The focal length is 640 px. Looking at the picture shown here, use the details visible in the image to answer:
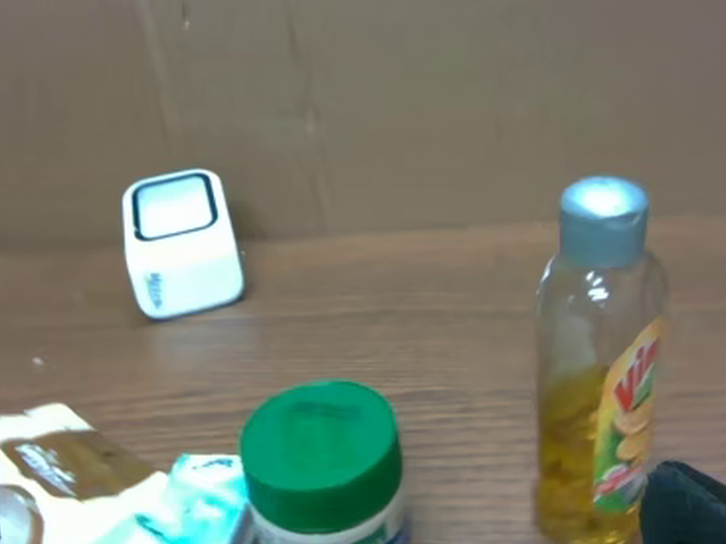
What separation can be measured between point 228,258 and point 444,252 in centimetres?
19.3

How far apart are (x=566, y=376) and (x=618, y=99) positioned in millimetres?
369

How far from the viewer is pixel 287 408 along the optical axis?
0.278 meters

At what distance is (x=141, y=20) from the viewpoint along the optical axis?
0.584 metres

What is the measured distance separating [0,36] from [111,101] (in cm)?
12.7

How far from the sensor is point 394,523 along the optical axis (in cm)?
26.1

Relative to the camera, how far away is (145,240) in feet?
1.738

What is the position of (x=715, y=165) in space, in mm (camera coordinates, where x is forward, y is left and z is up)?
(559, -302, 92)

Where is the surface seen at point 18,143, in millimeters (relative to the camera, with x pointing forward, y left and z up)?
(668, 371, 138)

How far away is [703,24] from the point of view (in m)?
0.511

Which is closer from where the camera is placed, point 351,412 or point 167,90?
point 351,412

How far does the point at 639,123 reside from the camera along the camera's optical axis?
55.4 centimetres

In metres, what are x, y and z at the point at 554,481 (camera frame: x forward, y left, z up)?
(0.287, -0.084, -0.092)

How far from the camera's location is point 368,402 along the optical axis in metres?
0.276

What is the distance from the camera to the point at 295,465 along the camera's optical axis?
25.0 cm

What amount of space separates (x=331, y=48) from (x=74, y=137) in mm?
293

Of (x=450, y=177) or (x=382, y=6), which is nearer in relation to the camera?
(x=382, y=6)

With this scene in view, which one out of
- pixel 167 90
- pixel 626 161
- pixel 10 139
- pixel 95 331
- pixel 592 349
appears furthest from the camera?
pixel 10 139

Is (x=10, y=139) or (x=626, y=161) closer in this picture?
(x=626, y=161)

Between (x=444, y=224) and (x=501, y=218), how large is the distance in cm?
5.4

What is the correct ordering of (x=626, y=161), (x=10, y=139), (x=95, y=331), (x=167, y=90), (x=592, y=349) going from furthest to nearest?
(x=10, y=139), (x=167, y=90), (x=626, y=161), (x=95, y=331), (x=592, y=349)

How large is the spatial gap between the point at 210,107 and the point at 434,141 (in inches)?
8.57

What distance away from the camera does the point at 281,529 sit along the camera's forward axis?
0.250m
